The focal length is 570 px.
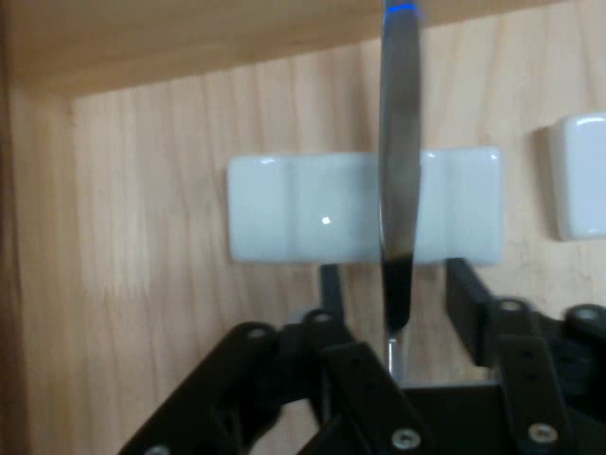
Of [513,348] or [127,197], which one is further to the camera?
[127,197]

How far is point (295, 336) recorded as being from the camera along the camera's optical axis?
5.78 inches

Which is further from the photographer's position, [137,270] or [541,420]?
[137,270]

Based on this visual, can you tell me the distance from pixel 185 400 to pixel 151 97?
0.526ft

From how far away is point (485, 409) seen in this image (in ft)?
0.357

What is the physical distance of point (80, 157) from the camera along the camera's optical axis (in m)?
0.249

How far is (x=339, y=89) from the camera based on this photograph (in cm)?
22.6

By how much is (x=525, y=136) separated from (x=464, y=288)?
0.075m

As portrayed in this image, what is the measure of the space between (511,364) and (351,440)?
36 millimetres

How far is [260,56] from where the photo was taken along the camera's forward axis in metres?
0.231

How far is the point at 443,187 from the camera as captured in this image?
0.674ft

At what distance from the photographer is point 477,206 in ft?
0.666

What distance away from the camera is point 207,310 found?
0.758 feet

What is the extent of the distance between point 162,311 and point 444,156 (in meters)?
0.127

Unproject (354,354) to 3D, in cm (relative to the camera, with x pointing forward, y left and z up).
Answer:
(12.0, -1.1, -2.7)

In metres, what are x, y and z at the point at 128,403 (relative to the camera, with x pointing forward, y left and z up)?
(0.237, 0.072, -0.072)

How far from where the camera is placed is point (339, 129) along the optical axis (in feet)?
0.736

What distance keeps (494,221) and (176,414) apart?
0.438 feet

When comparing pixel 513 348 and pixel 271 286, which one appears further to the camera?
pixel 271 286

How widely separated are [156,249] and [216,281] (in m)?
0.029

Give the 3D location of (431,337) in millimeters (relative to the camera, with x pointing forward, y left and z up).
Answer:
(219, -49, -42)
